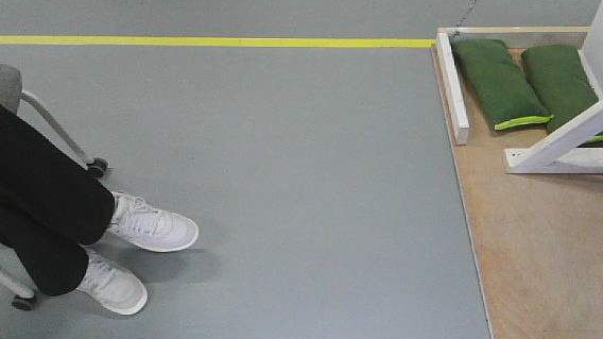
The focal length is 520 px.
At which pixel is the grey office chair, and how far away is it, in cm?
(13, 97), 128.5 cm
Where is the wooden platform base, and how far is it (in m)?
(563, 252), 1.474 m
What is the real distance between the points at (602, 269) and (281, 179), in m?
0.958
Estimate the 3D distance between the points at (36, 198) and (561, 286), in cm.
128.5
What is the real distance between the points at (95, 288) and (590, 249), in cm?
134.8
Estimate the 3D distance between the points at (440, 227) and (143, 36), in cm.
149.2
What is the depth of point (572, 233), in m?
1.514
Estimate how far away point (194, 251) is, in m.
1.485
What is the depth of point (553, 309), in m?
1.349
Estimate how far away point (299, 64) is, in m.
2.022
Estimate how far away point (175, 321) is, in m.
1.356
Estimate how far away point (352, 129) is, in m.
1.794
